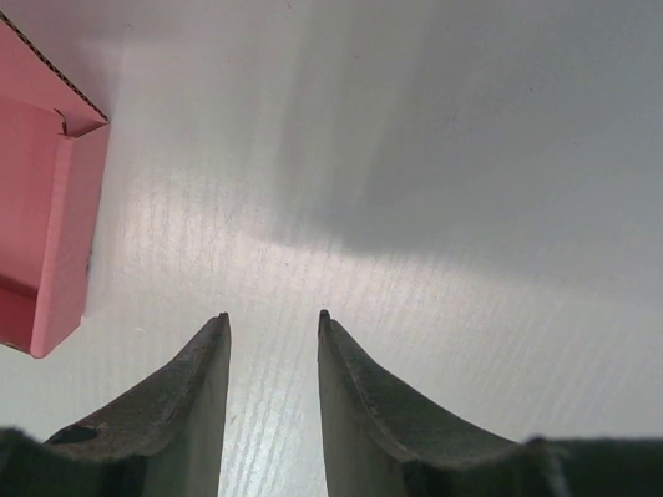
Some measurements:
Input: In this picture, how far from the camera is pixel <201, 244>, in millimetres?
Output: Maybe 177 millimetres.
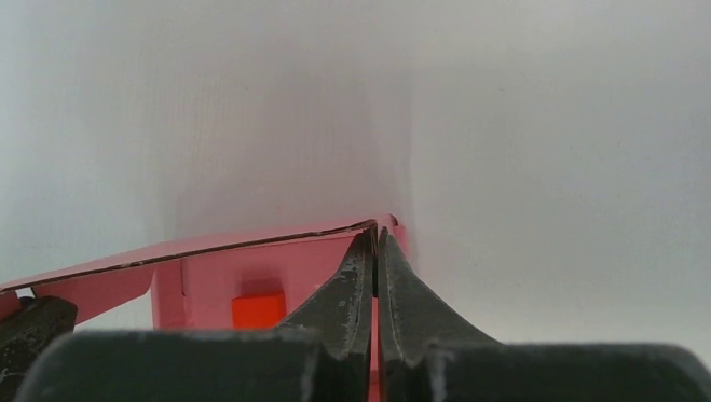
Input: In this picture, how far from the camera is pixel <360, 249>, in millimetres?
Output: Maybe 127 millimetres.
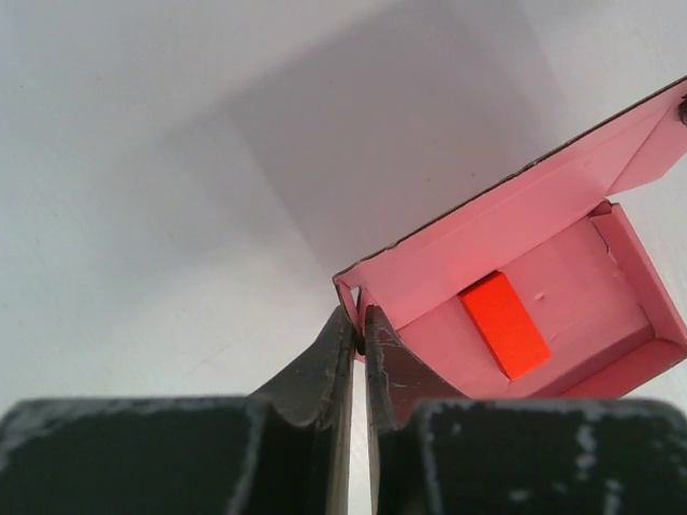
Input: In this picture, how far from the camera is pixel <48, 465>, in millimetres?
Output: Maybe 32 millimetres.
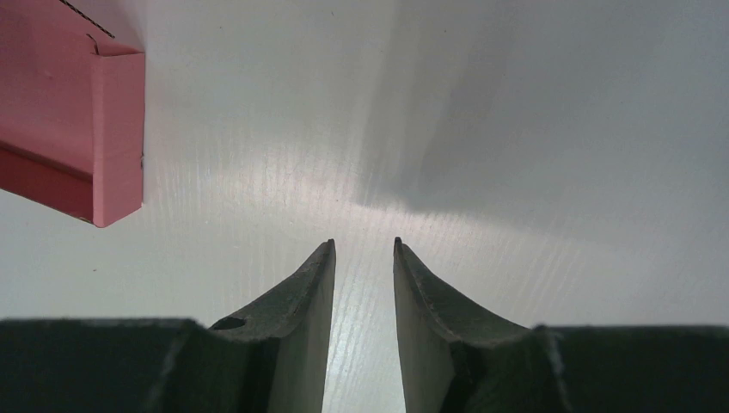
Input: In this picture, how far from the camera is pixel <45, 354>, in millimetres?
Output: Maybe 31 millimetres.
